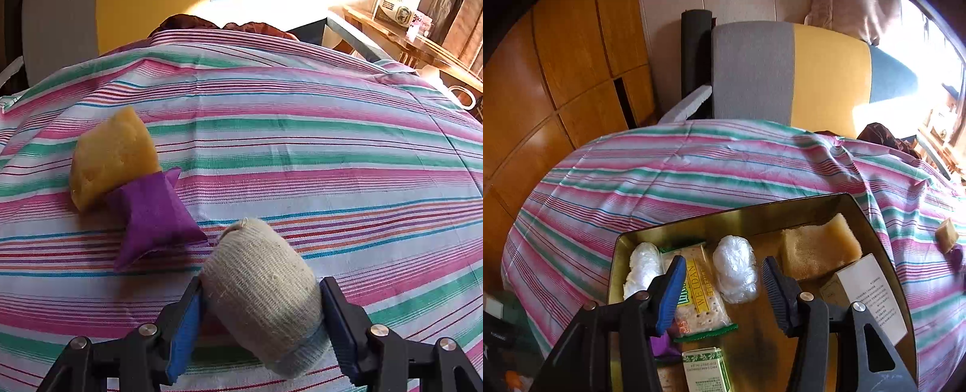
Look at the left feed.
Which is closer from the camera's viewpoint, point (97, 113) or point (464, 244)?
point (464, 244)

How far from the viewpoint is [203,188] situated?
17.7 cm

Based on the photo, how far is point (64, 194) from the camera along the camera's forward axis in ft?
0.545

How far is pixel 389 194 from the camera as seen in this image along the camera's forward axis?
0.604ft

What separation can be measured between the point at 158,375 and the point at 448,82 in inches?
40.28

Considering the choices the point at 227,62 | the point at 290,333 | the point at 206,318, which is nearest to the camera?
the point at 290,333

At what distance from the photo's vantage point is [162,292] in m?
0.132

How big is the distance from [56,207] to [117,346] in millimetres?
146

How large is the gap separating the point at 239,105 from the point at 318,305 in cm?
20.0

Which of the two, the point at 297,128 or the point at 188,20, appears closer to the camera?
the point at 297,128

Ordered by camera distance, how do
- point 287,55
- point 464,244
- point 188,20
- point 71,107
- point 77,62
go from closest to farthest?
point 464,244, point 71,107, point 287,55, point 188,20, point 77,62

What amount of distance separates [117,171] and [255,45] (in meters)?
0.274

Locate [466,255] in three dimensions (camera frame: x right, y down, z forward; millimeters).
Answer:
(205, 50, 151)

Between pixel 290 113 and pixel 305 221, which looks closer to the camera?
pixel 305 221

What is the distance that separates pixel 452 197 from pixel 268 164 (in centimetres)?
20.1

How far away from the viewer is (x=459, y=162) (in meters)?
0.227

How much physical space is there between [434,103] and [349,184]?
32.0cm

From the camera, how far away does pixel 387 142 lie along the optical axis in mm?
226

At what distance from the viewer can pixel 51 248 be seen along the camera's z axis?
139mm

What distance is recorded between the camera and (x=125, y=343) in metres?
0.066

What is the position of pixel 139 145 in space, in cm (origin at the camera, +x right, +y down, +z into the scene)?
(-6.9, -3.5, 15.6)

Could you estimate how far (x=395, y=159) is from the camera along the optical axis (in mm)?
211

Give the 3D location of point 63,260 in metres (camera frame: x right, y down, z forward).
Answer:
(-0.126, 0.041, 0.136)
